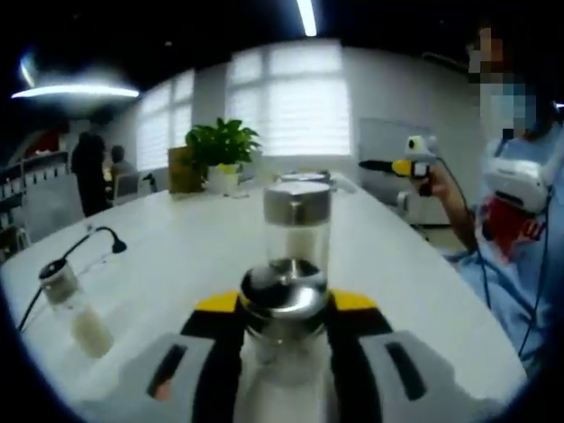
Say which is nearer to the lens: the surface at 296,136 or the surface at 172,235.
surface at 172,235
Calculate the distance from the surface at 296,136 to the surface at 321,157. Give it in cm. Number only.
42.0
How much distance separates the camera from the surface at 272,281? Give it in cm. Number only.
8.7
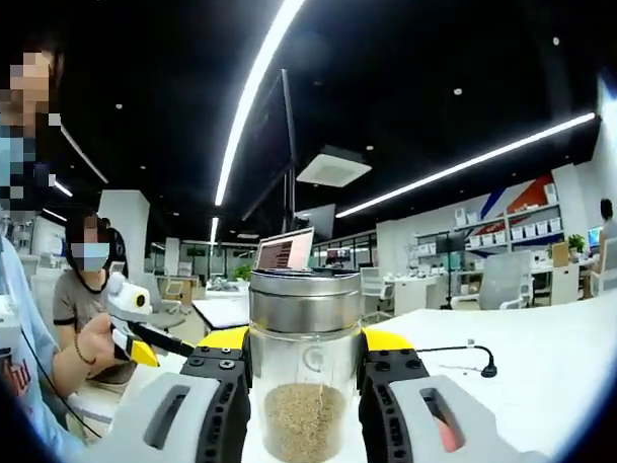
Say which is nearer to the lens: the surface at 125,236 or the surface at 274,104.
surface at 274,104
Calculate the distance from the surface at 471,279 to the surface at 125,236. Give it in cm. Number only.
764.6
How much distance separates the camera from the surface at 471,279? Give it in cm. Number only.
383.6
